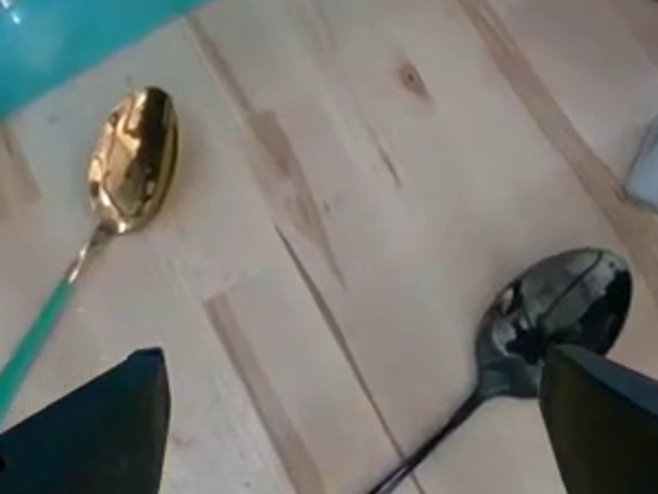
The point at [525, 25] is 0.0cm above the tabletop.
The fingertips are 18.7cm off the tabletop.
